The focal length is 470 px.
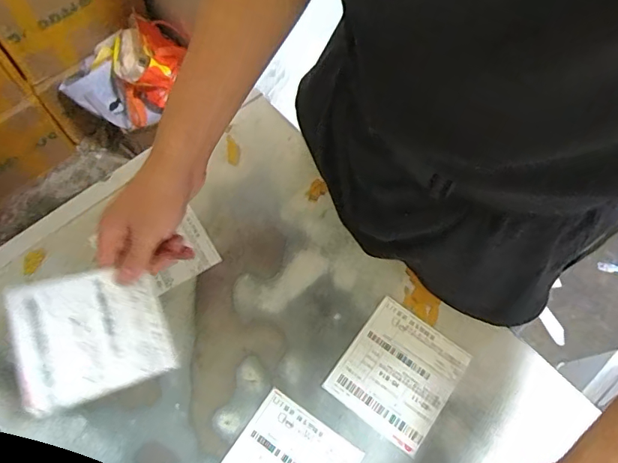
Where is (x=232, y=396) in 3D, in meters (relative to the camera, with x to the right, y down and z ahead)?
(-0.073, 0.157, 0.445)

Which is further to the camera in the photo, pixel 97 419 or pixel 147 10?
pixel 147 10

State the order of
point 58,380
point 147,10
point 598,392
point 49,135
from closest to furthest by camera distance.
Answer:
1. point 58,380
2. point 598,392
3. point 147,10
4. point 49,135

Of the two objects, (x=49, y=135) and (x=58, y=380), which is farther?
(x=49, y=135)

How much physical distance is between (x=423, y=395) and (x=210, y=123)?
315 millimetres

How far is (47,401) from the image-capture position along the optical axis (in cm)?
35.7

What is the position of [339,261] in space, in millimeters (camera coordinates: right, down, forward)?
(32, 31, 503)

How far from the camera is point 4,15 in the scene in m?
1.023

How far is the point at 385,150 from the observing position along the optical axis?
1.173 ft

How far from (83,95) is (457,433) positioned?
1182 millimetres

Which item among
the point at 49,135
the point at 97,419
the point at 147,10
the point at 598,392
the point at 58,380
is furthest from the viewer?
the point at 49,135

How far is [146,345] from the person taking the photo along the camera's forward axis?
39.7 cm

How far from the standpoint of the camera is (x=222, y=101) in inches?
15.03

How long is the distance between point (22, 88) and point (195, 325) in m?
1.029

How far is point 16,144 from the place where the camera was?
1249 millimetres

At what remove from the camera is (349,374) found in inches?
17.88

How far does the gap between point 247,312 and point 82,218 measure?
22.0 centimetres

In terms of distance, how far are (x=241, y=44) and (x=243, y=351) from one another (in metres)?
0.282

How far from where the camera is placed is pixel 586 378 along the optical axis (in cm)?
72.6

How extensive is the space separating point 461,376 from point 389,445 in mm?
95

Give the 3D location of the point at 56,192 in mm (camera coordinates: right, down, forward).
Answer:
(-754, -118, 1379)

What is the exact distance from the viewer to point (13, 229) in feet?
4.368

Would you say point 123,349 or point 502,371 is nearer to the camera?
point 123,349
